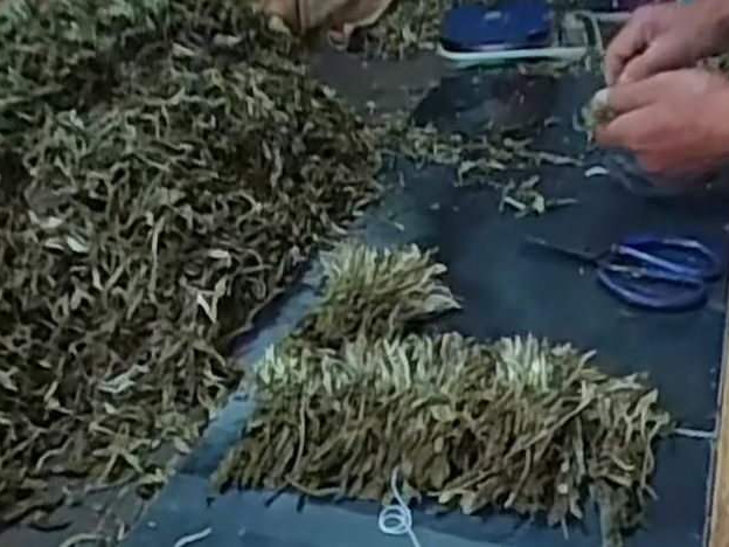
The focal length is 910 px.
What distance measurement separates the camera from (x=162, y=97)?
0.777 metres

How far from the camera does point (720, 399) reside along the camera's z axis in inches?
22.56

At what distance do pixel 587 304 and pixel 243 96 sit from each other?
344 mm

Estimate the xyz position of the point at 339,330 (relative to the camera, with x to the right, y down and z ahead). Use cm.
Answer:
(-1.8, 4.0, 64.2)

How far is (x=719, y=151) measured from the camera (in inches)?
29.50

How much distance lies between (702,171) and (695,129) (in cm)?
4.5

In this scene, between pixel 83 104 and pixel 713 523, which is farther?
pixel 83 104

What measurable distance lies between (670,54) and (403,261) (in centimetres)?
39.1

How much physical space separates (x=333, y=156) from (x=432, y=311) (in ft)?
0.751

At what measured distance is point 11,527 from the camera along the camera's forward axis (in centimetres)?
56.0

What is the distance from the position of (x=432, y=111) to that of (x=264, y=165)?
294 mm

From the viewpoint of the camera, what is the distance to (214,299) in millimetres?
660

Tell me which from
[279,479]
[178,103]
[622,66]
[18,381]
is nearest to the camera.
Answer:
[279,479]

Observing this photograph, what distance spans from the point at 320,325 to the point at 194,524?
180 mm

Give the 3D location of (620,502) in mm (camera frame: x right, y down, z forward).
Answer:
(138, 123, 491)

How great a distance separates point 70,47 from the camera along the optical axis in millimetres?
762

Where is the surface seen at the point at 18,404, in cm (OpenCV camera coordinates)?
(-23.5, 8.9, 61.1)

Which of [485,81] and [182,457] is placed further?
[485,81]

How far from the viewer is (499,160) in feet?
2.873

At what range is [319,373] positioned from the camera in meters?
0.614

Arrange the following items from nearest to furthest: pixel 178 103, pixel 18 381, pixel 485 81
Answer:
pixel 18 381 < pixel 178 103 < pixel 485 81

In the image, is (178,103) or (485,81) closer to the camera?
(178,103)

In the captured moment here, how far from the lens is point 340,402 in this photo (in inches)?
22.52
